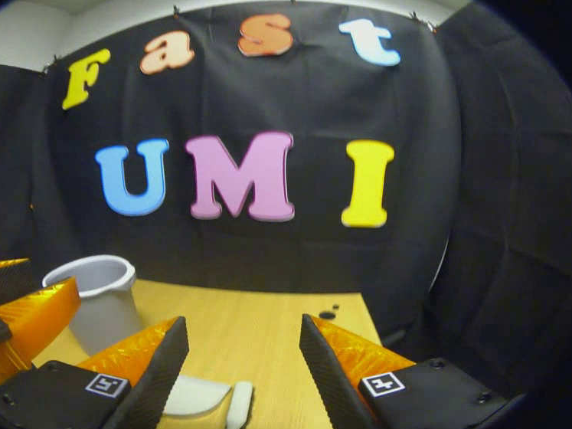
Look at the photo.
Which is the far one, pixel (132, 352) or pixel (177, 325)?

Pixel (177, 325) is deeper.

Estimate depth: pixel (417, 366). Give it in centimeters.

7.1 centimetres or so.

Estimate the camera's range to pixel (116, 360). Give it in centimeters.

Somewhere near 6.7 centimetres.

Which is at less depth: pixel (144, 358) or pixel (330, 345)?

Pixel (144, 358), I think.

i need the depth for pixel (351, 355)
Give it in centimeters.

The depth is 9.2 centimetres.

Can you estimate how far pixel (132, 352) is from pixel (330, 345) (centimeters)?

That's roughly 9.4 centimetres.

